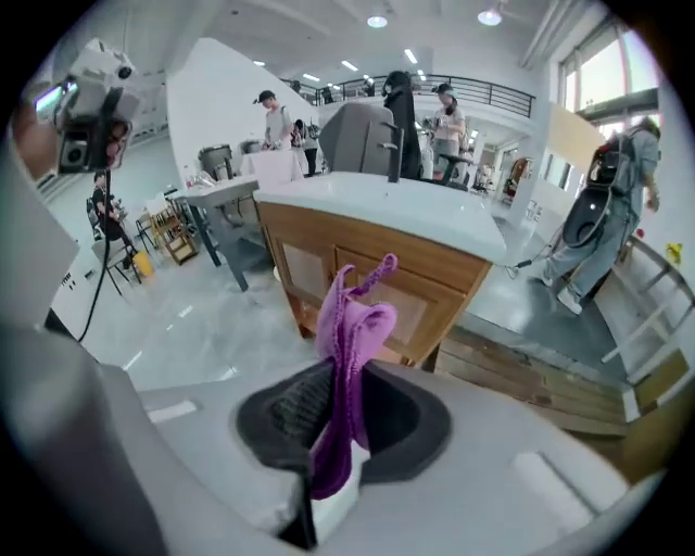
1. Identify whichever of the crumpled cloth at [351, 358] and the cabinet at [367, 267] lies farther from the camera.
the cabinet
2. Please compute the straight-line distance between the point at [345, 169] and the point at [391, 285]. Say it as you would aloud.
eighty centimetres
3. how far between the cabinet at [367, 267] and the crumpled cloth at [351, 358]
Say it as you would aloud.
thirty centimetres
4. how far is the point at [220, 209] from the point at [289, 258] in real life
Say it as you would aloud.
one hundred twenty-one centimetres
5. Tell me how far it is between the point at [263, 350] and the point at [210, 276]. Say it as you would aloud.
one hundred thirteen centimetres
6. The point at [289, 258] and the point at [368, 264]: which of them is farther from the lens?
the point at [289, 258]
